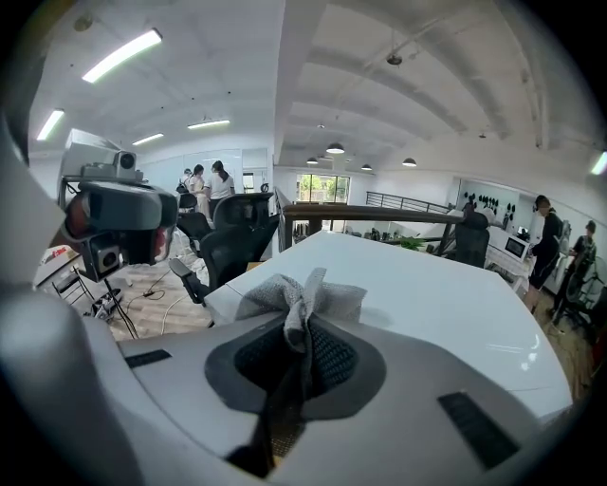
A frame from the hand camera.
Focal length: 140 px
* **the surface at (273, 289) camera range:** 0.1 meters
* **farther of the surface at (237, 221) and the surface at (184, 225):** the surface at (184, 225)
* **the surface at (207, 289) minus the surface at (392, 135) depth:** -3.3 meters
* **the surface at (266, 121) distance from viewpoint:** 3.7 meters
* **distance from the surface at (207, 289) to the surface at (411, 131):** 6.9 meters
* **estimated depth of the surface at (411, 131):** 3.7 meters
